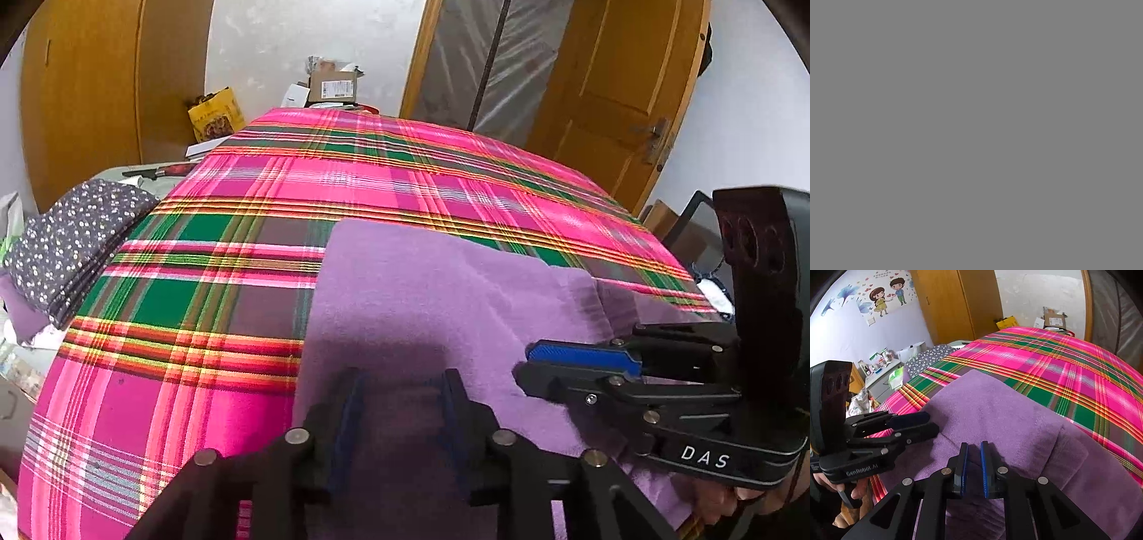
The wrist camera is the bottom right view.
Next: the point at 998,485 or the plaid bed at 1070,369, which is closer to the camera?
The point at 998,485 is nearer the lens.
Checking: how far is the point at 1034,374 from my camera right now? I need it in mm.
208 millimeters, roughly.
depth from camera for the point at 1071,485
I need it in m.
Looks like 0.074 meters.
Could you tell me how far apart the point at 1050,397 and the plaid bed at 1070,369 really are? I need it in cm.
I get 11.3 centimeters.
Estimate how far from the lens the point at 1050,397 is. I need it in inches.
Close to 6.6 inches.
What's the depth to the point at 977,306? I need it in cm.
About 85.7 centimeters from the camera.
